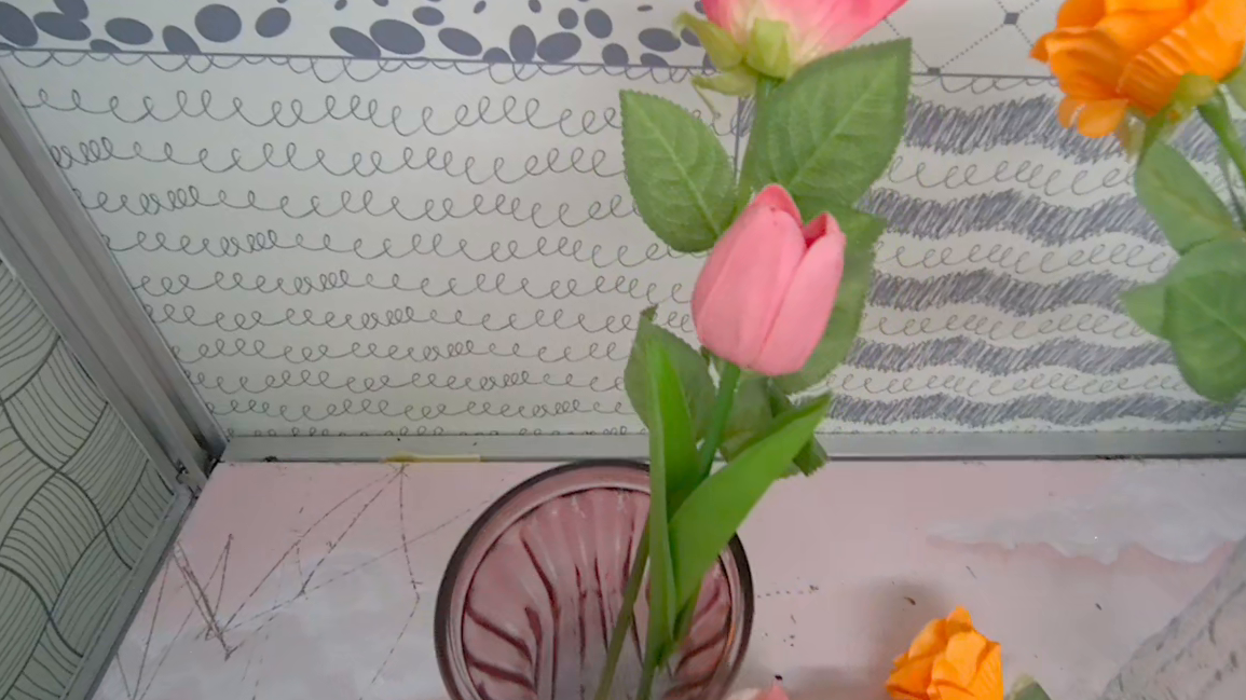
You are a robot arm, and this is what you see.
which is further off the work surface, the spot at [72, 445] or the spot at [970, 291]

The spot at [970, 291].

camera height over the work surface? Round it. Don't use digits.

Seventeen inches.

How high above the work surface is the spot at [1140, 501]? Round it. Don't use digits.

Zero inches.

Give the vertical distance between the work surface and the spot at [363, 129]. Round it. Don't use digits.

Nine inches.

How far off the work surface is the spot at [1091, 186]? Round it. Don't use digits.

Eight inches.

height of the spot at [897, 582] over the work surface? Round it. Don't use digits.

Zero inches.

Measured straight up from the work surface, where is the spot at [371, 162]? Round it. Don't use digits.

Eight inches.

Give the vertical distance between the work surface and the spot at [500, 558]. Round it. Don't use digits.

Eight inches.

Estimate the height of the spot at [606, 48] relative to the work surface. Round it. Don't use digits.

Eleven inches.

